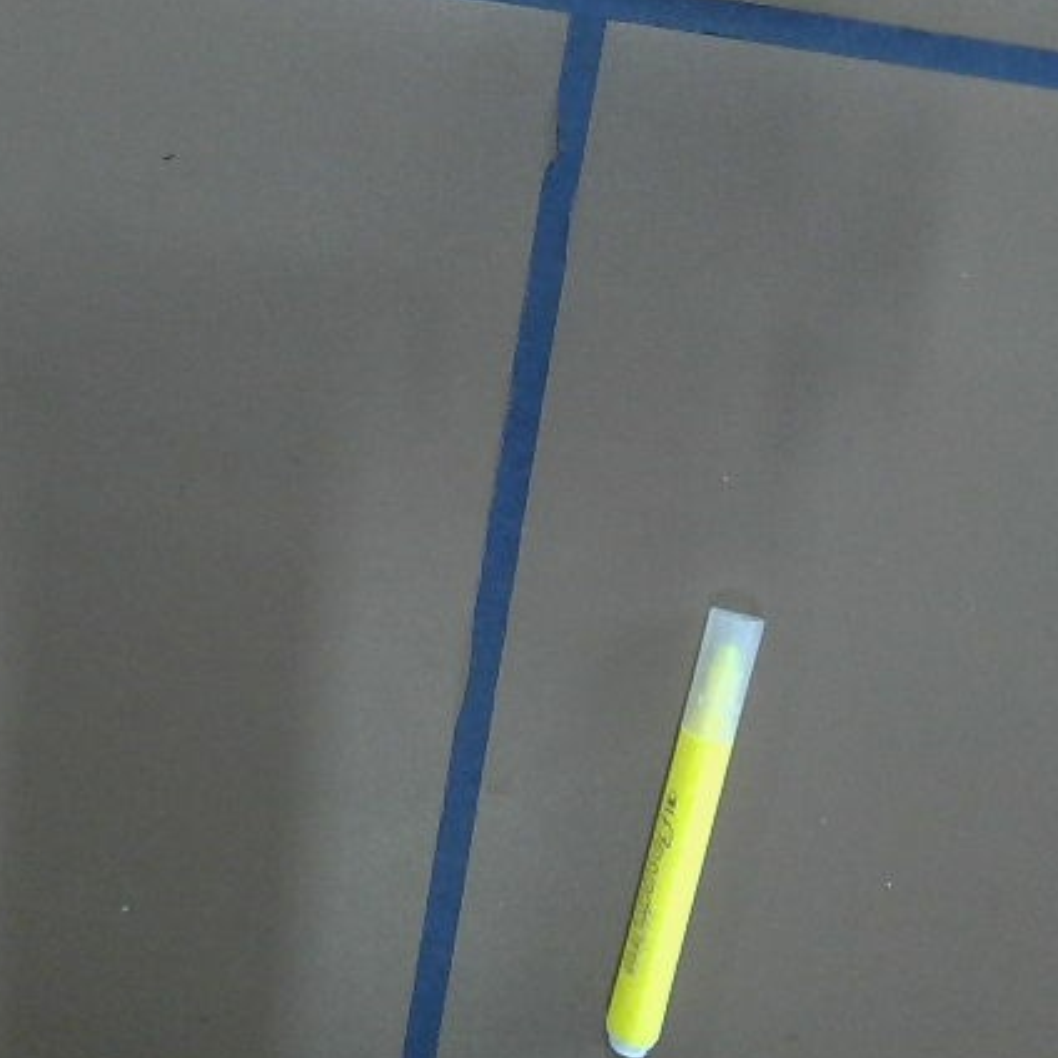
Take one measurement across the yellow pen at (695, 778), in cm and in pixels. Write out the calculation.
Real span ≈ 13.5 cm
Edge pixels: (624, 1055), (738, 613)
Span in the image = √((738 - 624)² + (1055 - 613)²) = 456 px
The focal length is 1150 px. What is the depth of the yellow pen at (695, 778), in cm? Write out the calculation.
Distance from the camera = focal length × real span / span in the image = 1150 × 13.5 / 456 = 34.0 cm
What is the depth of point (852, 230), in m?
0.32
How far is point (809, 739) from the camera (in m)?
0.33
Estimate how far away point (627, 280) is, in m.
0.32
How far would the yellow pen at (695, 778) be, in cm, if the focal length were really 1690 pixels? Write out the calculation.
Distance from the camera = focal length × real span / span in the image = 1690 × 13.5 / 456 = 50.0 cm
